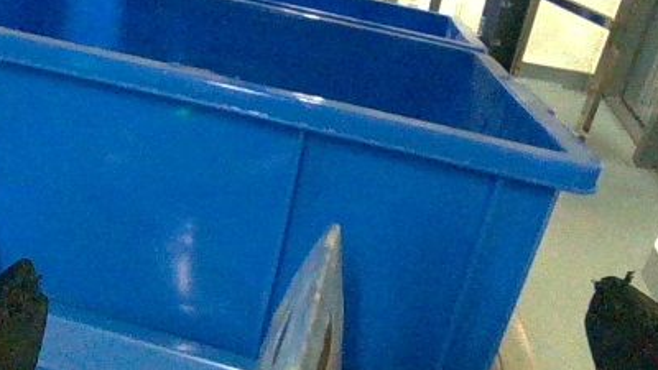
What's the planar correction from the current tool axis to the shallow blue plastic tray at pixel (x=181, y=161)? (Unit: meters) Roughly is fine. The in-plane displacement from the gripper axis to the shallow blue plastic tray at pixel (x=181, y=161) amounts to 0.05 meters left and 0.12 meters down.
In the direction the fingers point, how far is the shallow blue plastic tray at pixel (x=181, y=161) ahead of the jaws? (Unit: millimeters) About 216 millimeters.
